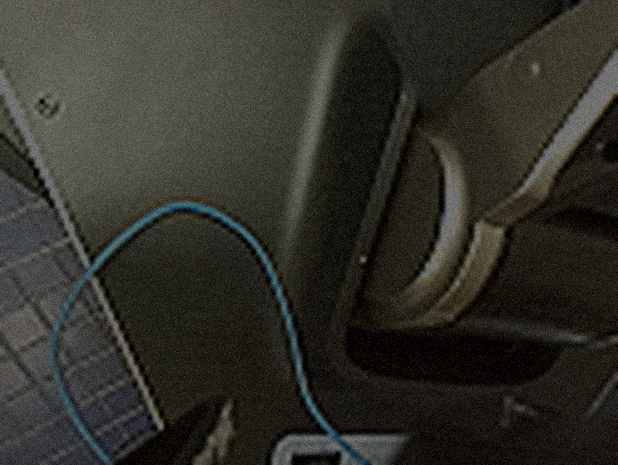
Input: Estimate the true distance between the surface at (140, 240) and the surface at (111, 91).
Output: ~7.6cm
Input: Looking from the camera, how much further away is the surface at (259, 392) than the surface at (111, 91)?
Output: ~5.2cm
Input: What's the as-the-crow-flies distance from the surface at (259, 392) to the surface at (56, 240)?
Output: ~36.6cm
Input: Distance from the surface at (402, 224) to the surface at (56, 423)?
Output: ~55.6cm
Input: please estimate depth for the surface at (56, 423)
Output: ~55.6cm
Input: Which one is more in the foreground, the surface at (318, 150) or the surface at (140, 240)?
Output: The surface at (140, 240)
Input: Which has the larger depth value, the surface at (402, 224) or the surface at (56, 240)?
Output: The surface at (56, 240)
